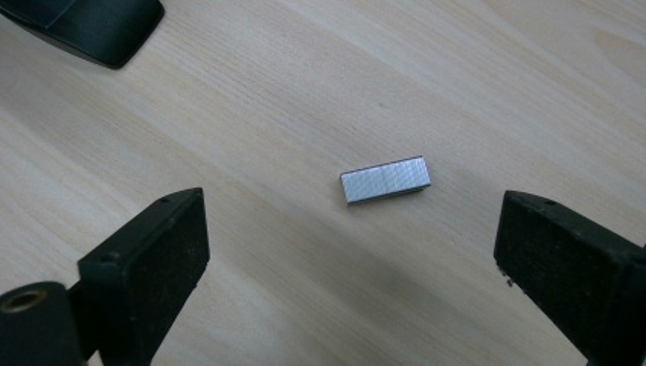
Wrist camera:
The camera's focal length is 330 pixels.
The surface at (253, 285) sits 13 centimeters from the camera.
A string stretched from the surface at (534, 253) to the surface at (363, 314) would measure 7 centimeters.
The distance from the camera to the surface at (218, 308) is 13 centimeters.
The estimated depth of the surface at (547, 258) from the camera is 8 centimeters.
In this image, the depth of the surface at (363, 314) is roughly 13 centimeters.
